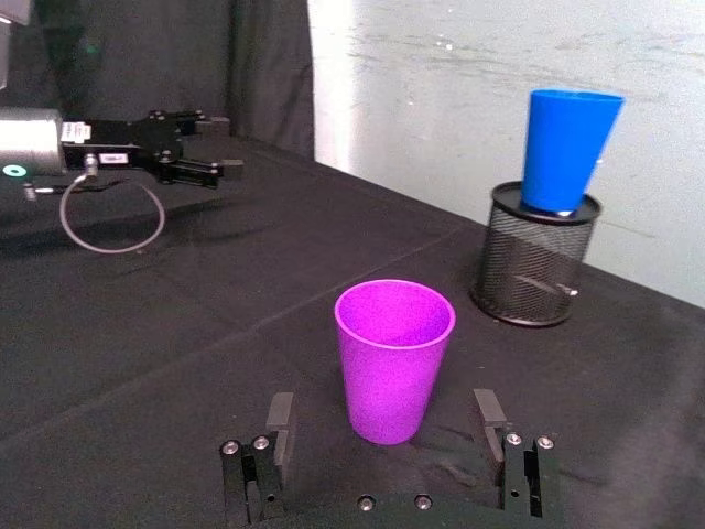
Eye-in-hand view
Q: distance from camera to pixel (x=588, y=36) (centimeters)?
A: It's 62.5 cm away.
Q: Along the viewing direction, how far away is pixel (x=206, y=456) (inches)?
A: About 9.5 in.
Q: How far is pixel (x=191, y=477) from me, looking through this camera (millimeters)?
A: 230 mm, roughly.
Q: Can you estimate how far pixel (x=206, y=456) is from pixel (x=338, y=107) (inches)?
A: I get 39.8 in.
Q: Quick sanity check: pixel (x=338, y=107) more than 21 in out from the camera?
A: yes
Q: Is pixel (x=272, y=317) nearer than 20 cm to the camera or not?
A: no
